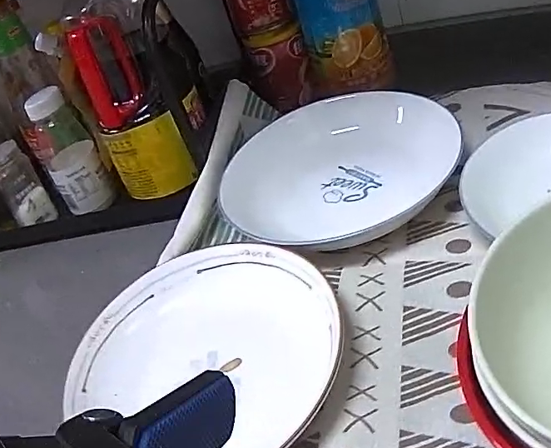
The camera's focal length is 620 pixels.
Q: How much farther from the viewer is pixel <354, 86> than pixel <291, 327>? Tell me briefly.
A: Roughly 18.4 centimetres.
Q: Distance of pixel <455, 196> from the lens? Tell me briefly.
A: Looks like 45.0 centimetres.
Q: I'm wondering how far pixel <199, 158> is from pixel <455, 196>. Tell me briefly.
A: roughly 21.0 centimetres
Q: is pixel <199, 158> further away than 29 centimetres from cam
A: yep
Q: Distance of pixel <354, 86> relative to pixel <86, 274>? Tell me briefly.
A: Roughly 30.3 centimetres in a straight line.
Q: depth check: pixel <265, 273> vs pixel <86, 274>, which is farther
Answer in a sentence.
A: Pixel <86, 274> is deeper.
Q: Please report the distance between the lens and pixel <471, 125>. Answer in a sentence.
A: It's 50.8 centimetres away.
